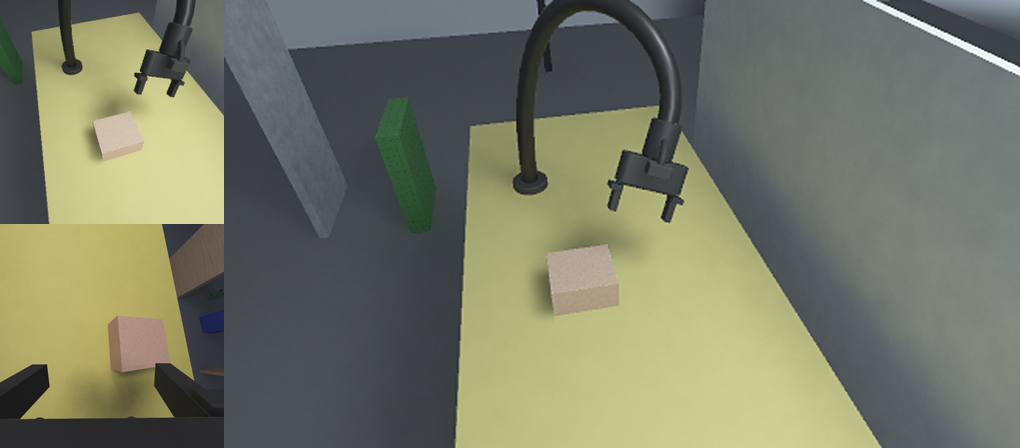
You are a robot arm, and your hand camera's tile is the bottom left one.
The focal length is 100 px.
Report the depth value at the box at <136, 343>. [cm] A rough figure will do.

21 centimeters

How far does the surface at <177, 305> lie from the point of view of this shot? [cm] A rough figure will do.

39 centimeters

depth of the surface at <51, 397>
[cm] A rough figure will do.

19 centimeters

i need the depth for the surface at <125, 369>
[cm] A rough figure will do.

19 centimeters

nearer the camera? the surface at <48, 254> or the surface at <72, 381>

the surface at <72, 381>

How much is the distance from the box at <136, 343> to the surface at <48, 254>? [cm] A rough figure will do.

30 centimeters

